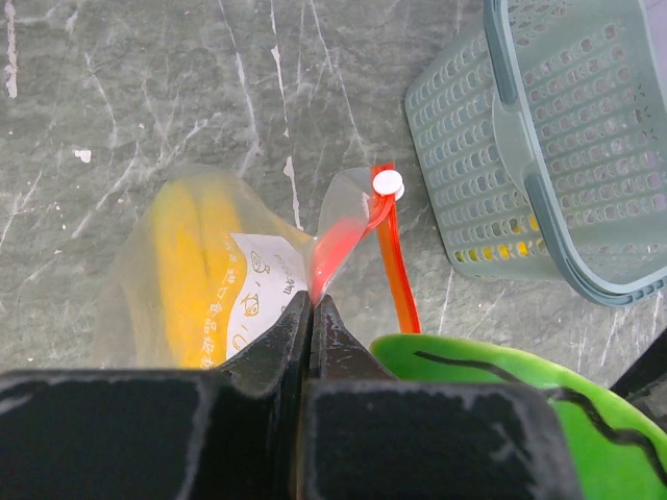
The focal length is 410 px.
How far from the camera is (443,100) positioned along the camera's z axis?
39.5cm

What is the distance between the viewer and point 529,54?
1.464ft

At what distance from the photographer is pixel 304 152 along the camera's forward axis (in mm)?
414

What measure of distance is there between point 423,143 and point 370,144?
58 millimetres

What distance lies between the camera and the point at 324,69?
433mm

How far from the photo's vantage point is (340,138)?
1.416 feet

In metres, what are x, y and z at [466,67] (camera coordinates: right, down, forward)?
(0.117, -0.162, 0.354)

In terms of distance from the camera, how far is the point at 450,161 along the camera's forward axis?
40.6 centimetres

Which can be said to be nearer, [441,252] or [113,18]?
[113,18]

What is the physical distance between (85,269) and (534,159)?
1.174ft

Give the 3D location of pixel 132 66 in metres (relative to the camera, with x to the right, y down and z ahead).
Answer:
(-0.177, -0.166, 0.358)

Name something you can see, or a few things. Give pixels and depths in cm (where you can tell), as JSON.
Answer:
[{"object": "pale blue latticed basket", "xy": [542, 156]}, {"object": "banana", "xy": [193, 271], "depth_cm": 34.9}, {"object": "white slider", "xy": [388, 184]}]

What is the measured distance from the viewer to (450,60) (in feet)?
1.22

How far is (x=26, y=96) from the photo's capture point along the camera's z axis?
0.32 m

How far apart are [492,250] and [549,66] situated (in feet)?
0.73

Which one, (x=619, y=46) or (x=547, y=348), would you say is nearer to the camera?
(x=619, y=46)

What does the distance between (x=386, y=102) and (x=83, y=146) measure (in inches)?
12.02

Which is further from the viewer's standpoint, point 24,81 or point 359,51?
point 359,51
